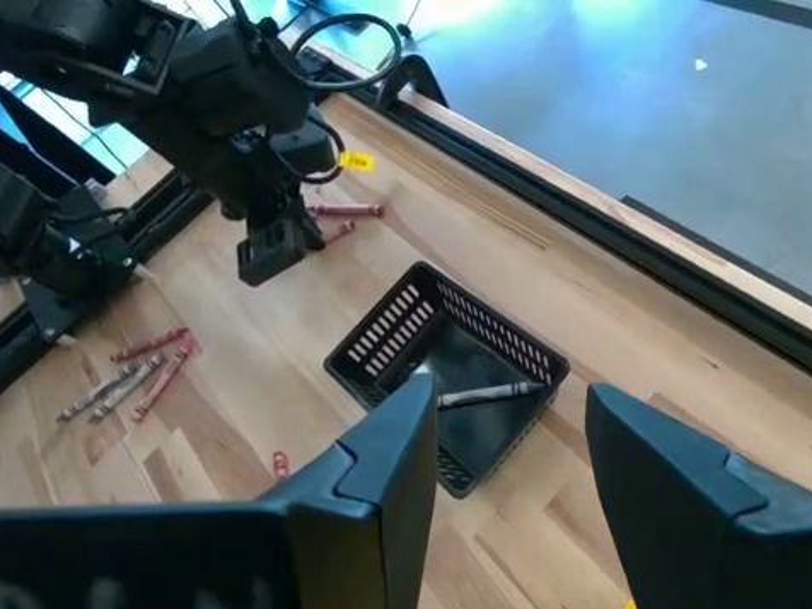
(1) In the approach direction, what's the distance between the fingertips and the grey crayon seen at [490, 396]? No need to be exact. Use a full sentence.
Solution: Moving straight along its axis, the tool tip reaches the level of the grey crayon seen at [490, 396] after 27 centimetres.
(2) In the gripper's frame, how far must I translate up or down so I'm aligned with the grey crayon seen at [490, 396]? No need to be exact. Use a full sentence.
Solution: In the gripper frame, the vertical correction needed to align with the grey crayon seen at [490, 396] is 15 centimetres down.
